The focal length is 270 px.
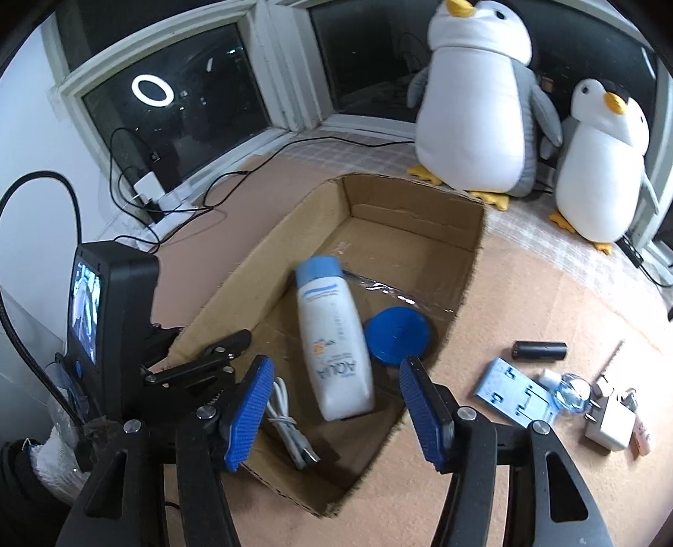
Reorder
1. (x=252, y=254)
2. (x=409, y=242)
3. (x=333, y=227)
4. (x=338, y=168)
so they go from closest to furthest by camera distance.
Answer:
(x=252, y=254) < (x=409, y=242) < (x=333, y=227) < (x=338, y=168)

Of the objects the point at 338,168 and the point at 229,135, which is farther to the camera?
the point at 229,135

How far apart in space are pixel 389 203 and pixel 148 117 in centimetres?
47.7

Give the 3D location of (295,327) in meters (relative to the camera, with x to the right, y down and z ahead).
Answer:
(-0.037, 0.048, 0.235)

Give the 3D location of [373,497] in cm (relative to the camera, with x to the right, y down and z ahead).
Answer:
(2.6, 15.6, 13.7)

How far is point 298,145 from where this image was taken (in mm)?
525

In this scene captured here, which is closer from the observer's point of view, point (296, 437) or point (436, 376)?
point (296, 437)

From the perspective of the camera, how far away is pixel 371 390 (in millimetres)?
168

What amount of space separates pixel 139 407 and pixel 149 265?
0.077m

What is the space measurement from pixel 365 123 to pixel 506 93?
0.346 meters

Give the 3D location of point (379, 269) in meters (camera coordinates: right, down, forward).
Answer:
(0.041, -0.004, 0.255)

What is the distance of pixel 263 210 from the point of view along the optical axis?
1.250 ft

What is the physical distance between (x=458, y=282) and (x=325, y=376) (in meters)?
0.145

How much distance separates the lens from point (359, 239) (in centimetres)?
28.9

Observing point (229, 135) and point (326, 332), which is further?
point (229, 135)

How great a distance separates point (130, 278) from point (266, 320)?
0.540 ft

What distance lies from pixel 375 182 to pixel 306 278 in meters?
0.125

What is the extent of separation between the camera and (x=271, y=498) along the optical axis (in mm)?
145

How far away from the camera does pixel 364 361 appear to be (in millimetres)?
181

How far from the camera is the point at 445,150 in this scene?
290 mm

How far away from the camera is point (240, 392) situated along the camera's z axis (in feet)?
0.273

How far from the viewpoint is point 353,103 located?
519 millimetres

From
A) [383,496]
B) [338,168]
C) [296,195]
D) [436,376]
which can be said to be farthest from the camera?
[338,168]
